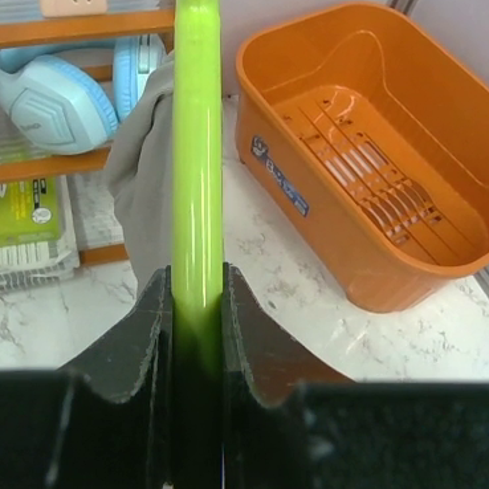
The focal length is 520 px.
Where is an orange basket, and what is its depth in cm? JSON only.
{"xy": [398, 161], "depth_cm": 75.9}
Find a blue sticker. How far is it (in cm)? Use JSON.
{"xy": [281, 179], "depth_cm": 64.7}
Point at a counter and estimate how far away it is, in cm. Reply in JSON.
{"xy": [318, 308], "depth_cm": 64.9}
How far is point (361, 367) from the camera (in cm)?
61.2
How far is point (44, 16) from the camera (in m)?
0.446
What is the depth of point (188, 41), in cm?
12.7
